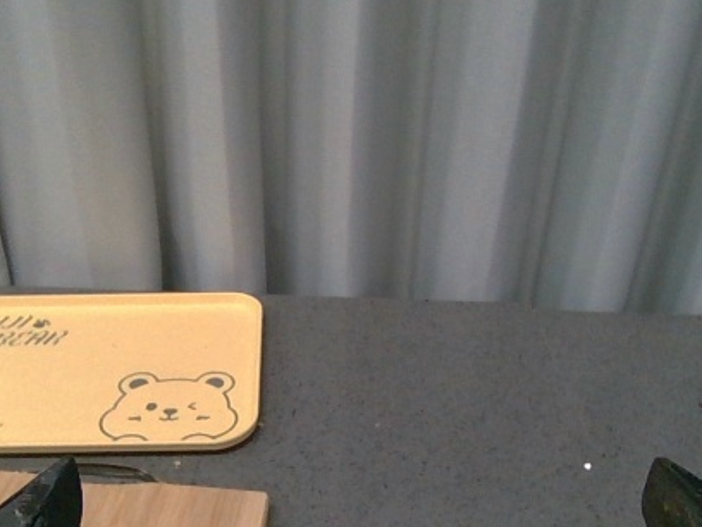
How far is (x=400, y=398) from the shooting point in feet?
1.849

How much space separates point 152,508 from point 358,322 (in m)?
0.315

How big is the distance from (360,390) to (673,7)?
1.338 ft

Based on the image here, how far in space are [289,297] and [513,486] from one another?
330mm

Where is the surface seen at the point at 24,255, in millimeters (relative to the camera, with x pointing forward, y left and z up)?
(708, 349, 9)

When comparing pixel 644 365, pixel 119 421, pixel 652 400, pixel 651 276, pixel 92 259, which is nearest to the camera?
pixel 119 421

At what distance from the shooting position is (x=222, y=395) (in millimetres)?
554

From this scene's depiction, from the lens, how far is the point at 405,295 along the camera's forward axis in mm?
761

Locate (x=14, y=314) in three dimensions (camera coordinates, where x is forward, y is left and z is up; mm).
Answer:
(664, 340, -51)

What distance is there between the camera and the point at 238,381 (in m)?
0.573

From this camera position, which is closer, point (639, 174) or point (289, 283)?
point (639, 174)

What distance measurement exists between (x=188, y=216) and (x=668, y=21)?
1.513 feet

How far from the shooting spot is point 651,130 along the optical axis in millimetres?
652

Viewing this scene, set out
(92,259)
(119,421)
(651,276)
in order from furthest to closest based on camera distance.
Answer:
(651,276) → (92,259) → (119,421)

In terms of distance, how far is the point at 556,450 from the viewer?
514mm

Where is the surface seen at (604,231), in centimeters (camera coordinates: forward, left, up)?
(69.6, -24.6, 3.0)

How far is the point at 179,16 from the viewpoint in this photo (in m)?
0.606

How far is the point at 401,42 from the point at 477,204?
16.7 centimetres

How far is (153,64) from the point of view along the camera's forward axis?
64.0 centimetres

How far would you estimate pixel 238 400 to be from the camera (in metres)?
0.547

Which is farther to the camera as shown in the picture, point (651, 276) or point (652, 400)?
point (651, 276)

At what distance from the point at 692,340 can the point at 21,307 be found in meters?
0.663

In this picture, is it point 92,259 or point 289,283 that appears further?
point 289,283
